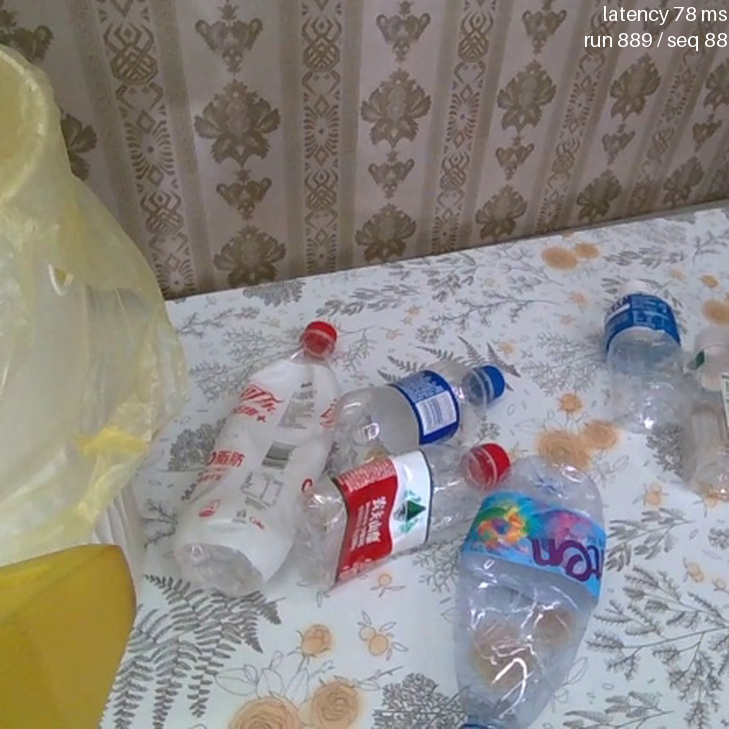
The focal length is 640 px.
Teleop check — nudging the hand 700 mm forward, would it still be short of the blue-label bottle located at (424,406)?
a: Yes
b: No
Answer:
b: No
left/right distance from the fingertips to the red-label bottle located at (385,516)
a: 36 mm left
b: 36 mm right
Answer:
a: 36 mm left
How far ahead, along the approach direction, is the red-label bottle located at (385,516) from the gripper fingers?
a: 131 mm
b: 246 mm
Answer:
b: 246 mm
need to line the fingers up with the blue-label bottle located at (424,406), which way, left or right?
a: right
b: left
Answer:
b: left
